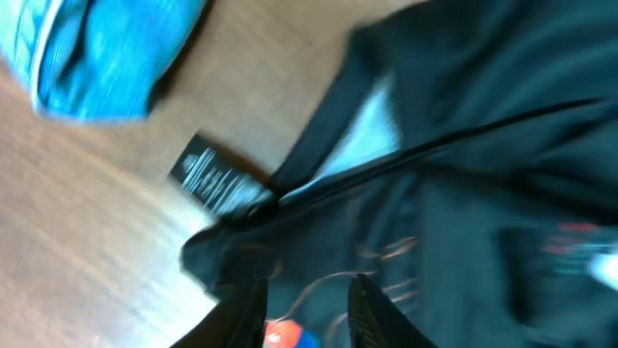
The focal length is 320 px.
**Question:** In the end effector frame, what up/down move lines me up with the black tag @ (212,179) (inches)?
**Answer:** 0.1 in up

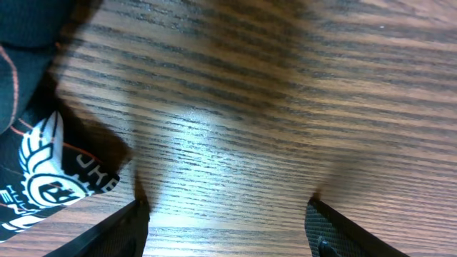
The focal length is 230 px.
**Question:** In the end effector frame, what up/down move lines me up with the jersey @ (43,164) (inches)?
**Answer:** 1.3 in up

